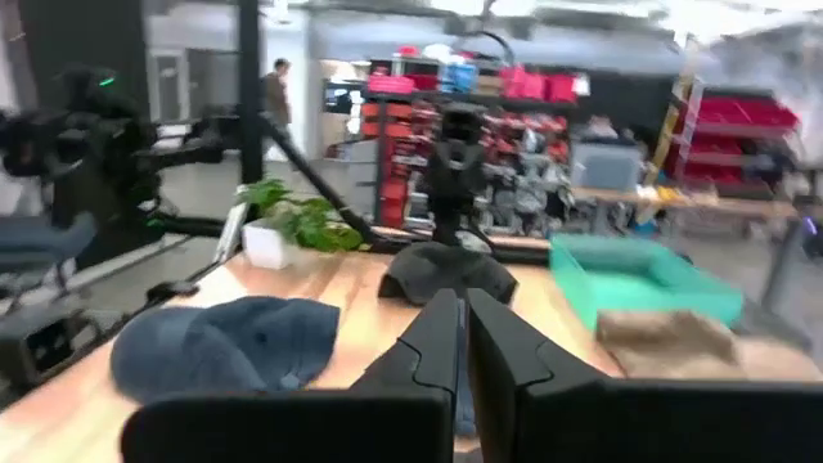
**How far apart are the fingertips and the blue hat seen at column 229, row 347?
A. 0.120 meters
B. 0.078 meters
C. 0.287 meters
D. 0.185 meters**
C.

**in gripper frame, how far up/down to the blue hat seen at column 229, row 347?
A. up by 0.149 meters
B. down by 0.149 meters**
B.

